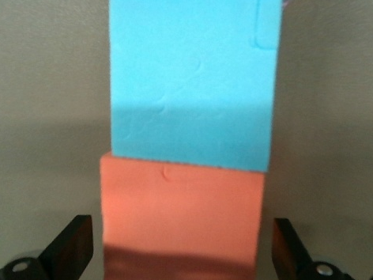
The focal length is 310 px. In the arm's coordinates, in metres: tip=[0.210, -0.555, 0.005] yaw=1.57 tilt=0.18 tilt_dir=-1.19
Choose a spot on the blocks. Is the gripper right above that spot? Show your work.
Blocks: at (193, 93)
Spot straight below the gripper: (183, 233)
Gap right in the image: about 0.017 m
Gap up in the image: about 0.079 m
Image right, in the arm's axes = (cos(yaw), sin(yaw)) = (cos(1.57), sin(1.57)) = (0.001, 1.000)
Image up, in the arm's axes = (-sin(yaw), cos(yaw)) = (-1.000, 0.001)
Move = gap right * image right + gap up * image up = 0.017 * (0.001, 1.000) + 0.079 * (-1.000, 0.001) = (-0.079, 0.017) m
Goal = tip + move = (0.210, -0.555) + (-0.079, 0.017) = (0.131, -0.538) m
Length of the move = sqrt((-0.079)^2 + 0.017^2) = 0.081 m
Lined up (within 0.02 m)? 0.081 >= 0.02, so no
